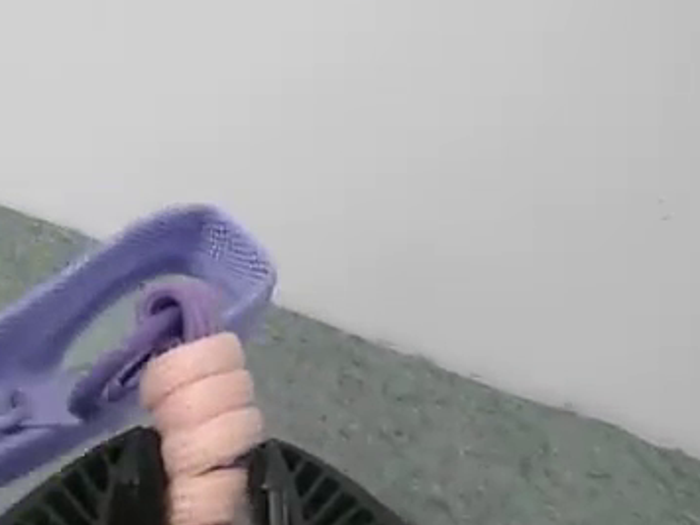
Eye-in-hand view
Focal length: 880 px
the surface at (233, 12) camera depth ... 42.2 cm.
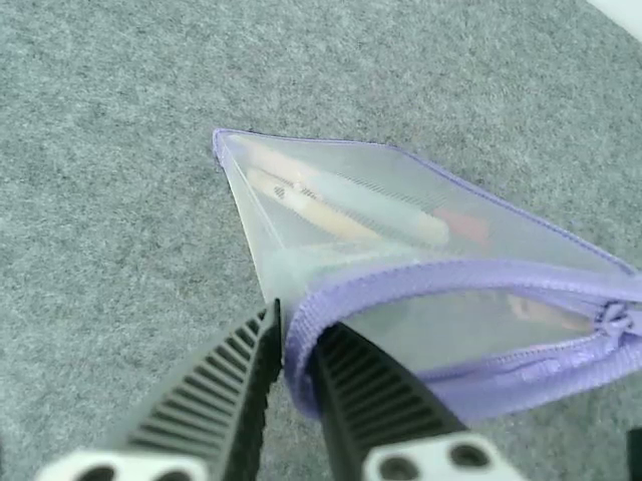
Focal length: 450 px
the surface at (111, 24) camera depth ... 27.8 cm.
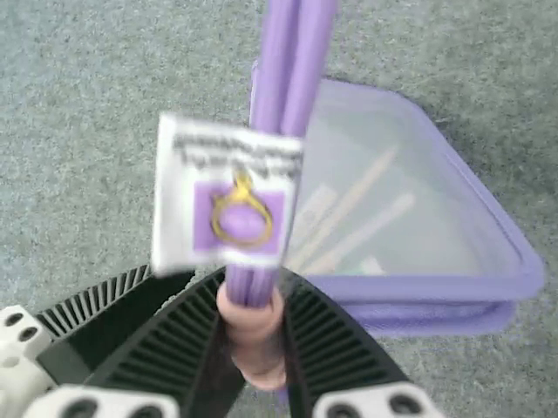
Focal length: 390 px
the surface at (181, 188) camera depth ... 8.0 cm.
